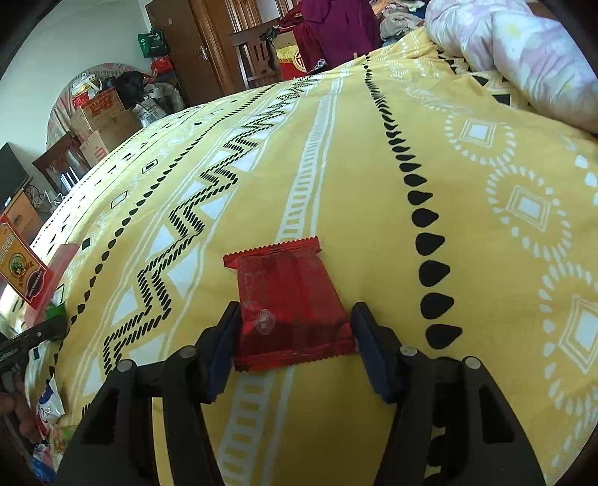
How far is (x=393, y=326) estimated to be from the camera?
0.299ft

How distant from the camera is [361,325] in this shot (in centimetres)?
8.9

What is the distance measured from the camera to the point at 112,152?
0.743 metres

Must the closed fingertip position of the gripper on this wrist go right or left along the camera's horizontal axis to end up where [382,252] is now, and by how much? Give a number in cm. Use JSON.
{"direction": "right", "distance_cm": 4.4}

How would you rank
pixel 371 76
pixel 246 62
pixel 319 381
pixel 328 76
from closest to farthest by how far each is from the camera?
pixel 319 381
pixel 371 76
pixel 328 76
pixel 246 62

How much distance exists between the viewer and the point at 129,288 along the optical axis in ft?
0.516

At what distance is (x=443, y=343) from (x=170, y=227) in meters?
0.227

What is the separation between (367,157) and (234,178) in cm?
12.9

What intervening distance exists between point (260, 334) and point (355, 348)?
4.4cm

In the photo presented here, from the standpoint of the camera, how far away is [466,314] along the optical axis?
3.21 inches

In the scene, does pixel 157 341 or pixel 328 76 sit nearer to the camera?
pixel 157 341

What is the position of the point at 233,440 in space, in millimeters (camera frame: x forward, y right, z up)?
(75, -30, -89)

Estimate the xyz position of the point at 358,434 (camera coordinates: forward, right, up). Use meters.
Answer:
(0.069, 0.025, -0.077)

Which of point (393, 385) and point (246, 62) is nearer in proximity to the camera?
point (393, 385)

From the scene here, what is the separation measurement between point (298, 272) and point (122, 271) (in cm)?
18.0

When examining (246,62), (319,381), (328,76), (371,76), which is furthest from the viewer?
(246,62)

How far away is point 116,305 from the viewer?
14.9 centimetres

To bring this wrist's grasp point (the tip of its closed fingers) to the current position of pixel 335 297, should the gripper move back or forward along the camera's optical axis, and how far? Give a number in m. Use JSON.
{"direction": "back", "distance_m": 0.022}

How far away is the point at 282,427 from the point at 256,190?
0.172 meters

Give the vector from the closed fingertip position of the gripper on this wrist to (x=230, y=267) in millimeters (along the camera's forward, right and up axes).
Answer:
(11, -44, 24)

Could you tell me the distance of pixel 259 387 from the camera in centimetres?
9.2

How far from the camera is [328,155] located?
197mm

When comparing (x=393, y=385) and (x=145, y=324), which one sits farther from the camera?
(x=145, y=324)

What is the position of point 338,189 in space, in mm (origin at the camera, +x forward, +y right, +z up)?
(160, 29, 42)

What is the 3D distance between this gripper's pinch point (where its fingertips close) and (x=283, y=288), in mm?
24

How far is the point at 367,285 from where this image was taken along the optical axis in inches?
4.19

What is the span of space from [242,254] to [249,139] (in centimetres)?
21.4
